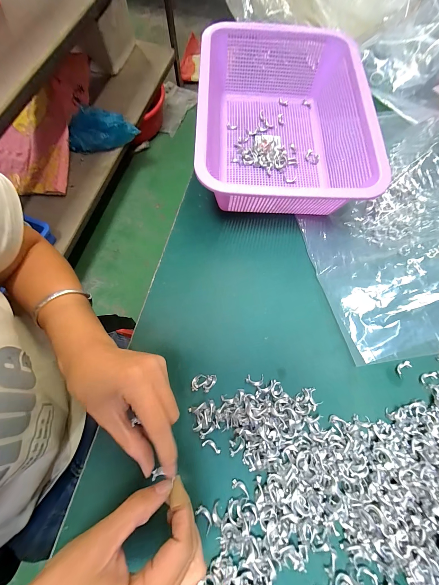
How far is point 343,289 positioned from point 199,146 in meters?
0.234

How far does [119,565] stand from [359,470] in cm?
21.9

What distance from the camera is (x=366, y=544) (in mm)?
219

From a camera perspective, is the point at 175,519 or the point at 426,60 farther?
the point at 426,60

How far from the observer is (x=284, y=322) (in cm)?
29.0

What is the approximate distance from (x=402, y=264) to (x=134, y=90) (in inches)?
53.96

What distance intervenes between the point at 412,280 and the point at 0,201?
0.424 m

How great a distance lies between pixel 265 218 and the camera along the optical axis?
13.08 inches

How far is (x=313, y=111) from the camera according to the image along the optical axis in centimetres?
39.0

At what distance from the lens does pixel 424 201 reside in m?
0.330

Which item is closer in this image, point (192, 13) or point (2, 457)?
point (2, 457)

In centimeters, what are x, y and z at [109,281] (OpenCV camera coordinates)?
(-49.3, -4.9, 104.7)

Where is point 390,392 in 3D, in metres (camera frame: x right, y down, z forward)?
(0.196, 0.115, 0.268)

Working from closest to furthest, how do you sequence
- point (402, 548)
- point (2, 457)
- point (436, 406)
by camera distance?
point (2, 457), point (402, 548), point (436, 406)

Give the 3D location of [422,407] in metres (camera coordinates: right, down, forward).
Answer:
(0.222, 0.126, 0.255)

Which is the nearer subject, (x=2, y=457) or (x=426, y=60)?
(x=2, y=457)

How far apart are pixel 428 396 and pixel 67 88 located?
5.159ft

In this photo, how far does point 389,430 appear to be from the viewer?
248 mm

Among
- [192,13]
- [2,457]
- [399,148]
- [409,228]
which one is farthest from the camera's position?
[192,13]

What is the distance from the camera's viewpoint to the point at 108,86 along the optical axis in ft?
3.492

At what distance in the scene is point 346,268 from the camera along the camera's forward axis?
0.949 feet

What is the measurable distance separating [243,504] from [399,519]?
14.6cm

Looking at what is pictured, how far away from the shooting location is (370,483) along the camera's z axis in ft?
0.744
